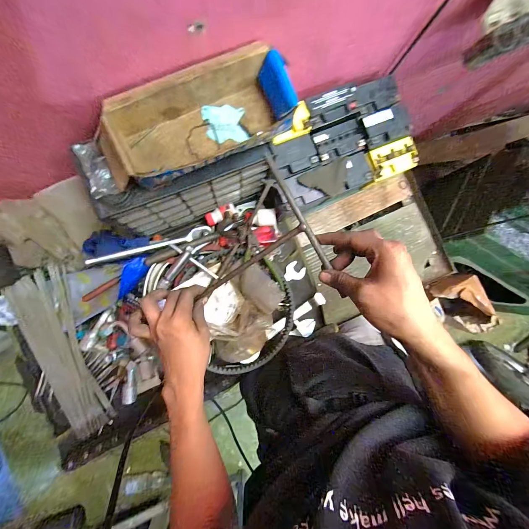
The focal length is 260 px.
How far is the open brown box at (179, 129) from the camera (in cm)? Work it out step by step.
Endpoints: (100, 150), (289, 76)
True span ≈ 30.1 cm
Span in the image = √((289 - 100)² + (150 - 76)²) = 203 px
Distance from the camera = focal length · true span / span in the image = 260 · 30.1 / 203 = 38.6 cm
